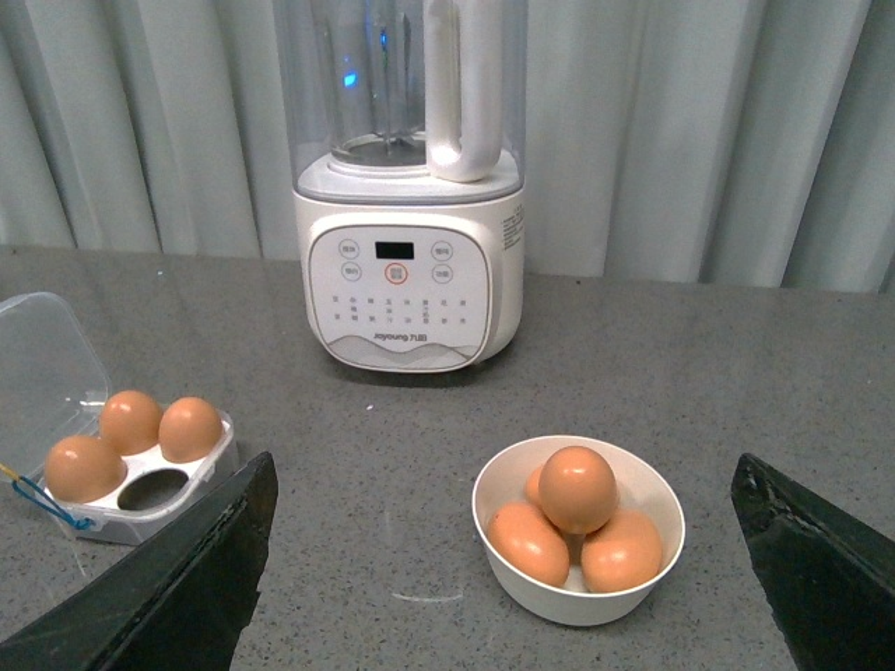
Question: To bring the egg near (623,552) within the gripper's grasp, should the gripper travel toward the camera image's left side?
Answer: no

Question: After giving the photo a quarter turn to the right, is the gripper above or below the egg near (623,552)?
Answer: above

